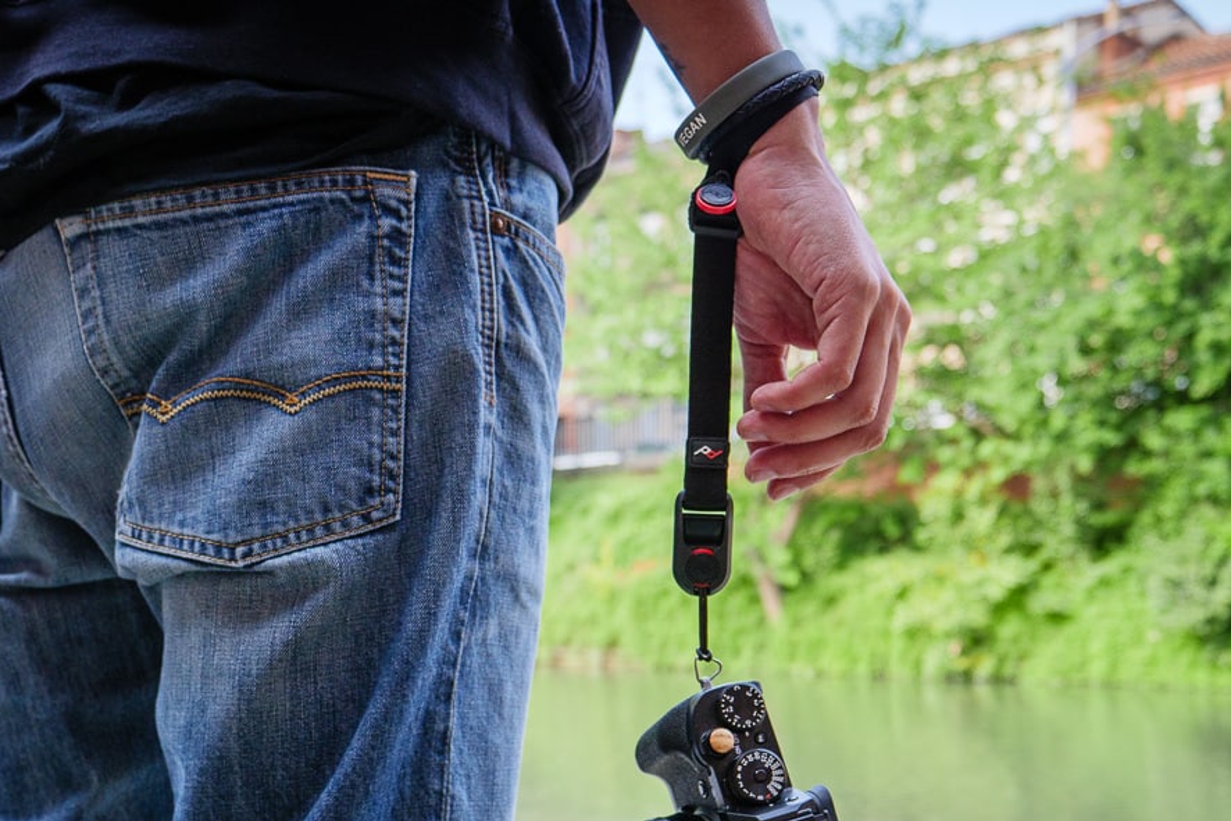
Question: What distance is the black wristband at 746,109 from the camera at? Tell me briefly.
Answer: 71.8 cm.

